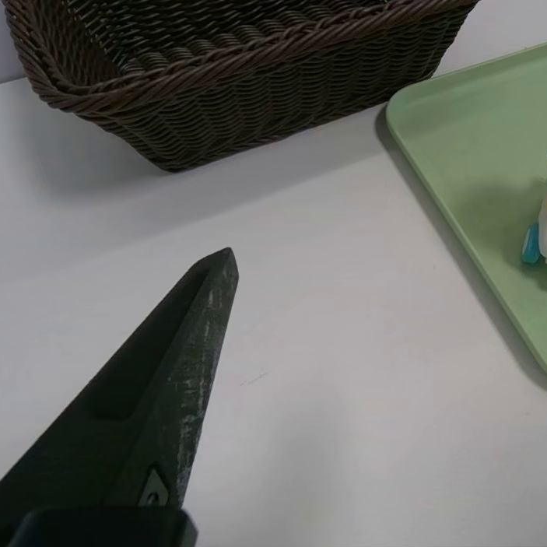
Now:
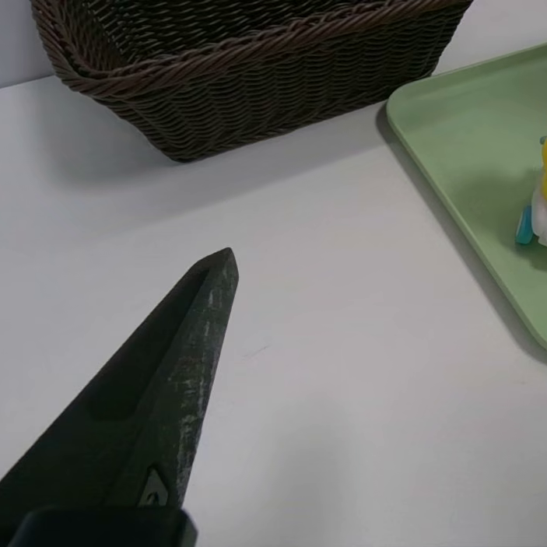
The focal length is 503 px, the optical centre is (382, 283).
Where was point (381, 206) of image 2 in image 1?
[381, 220]
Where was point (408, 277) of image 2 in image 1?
[409, 298]
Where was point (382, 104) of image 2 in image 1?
[381, 107]
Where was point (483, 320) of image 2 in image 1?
[487, 346]
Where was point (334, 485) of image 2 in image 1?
[334, 524]
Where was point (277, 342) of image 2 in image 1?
[273, 370]
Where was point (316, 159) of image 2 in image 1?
[312, 169]
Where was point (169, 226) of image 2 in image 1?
[159, 242]
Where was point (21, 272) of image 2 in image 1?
[5, 293]
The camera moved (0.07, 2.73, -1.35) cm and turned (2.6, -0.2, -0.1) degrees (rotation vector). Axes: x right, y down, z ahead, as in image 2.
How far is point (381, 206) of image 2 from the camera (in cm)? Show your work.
In image 1: (381, 220)
Lens distortion: small
With the camera's turn undone = (381, 220) rotated by (-2.6, 0.2, 0.1) degrees = (383, 243)
Disparity in y = 243 - 206 = 37 px
Pixels from centre = 243 - 283 = -40 px
Depth = (focal length * move down - pixels from centre * move ahead) / disparity = (503 * 2.73 - (-40) * (-1.35)) / 37 = (1373.19 - 54) / 37 = 1319.19 / 37 = 35.7 cm
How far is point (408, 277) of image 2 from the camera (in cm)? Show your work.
In image 1: (409, 298)
Lens distortion: small
With the camera's turn undone = (409, 298) rotated by (-2.6, 0.2, 0.1) degrees = (411, 321)
Disparity in y = 321 - 277 = 44 px
Pixels from centre = 321 - 283 = 38 px
Depth = (focal length * move down - pixels from centre * move ahead) / disparity = (503 * 2.73 - 38 * (-1.35)) / 44 = (1373.19 - (-51.3)) / 44 = 1424.49 / 44 = 32.4 cm
